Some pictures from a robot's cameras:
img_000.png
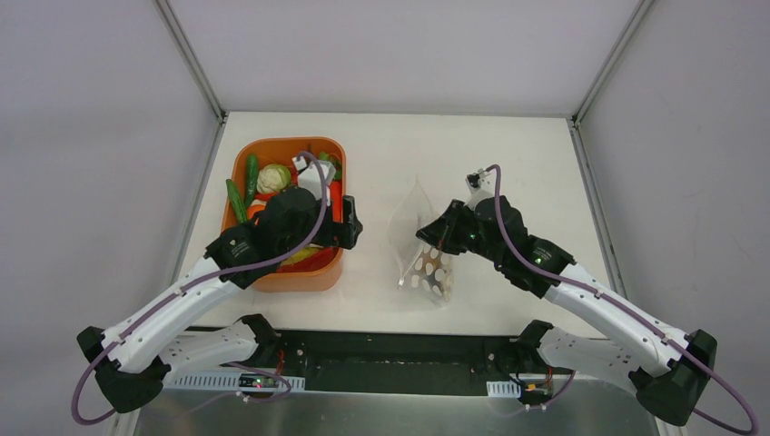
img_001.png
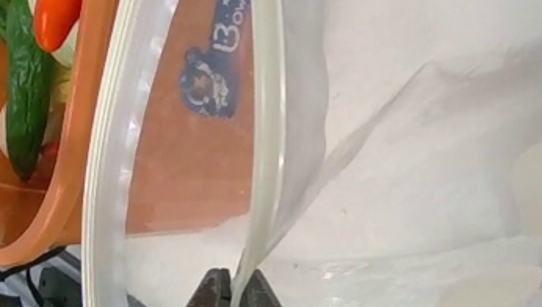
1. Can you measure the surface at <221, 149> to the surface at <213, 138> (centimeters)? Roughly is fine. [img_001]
1
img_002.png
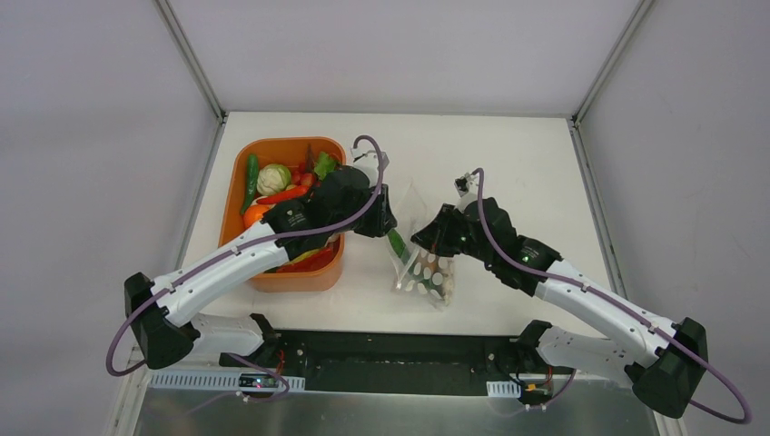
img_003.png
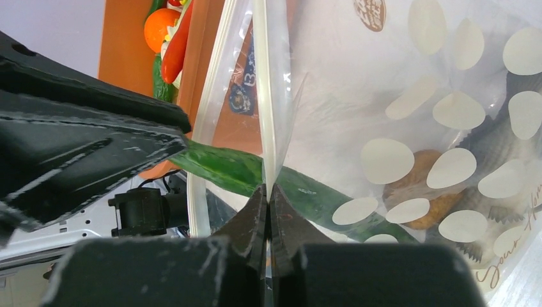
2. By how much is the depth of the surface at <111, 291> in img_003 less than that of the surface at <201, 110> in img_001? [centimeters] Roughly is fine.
33
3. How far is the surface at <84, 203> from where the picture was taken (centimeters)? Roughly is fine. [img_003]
13
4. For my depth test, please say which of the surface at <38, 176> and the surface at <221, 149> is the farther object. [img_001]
surface at <38, 176>
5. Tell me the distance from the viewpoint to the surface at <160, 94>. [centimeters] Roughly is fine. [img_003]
38
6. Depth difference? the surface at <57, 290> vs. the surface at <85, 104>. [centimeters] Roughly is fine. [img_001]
32
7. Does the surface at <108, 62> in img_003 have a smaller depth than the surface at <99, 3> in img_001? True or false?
False.
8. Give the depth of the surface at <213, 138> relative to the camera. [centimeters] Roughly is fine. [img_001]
38
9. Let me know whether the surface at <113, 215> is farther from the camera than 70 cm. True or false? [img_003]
False.
